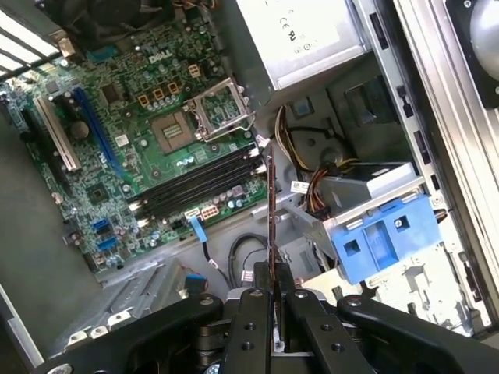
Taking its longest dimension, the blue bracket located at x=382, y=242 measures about 8.2 cm.
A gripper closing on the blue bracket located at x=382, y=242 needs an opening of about 4.2 cm.
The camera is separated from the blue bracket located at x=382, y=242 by 24.2 cm.
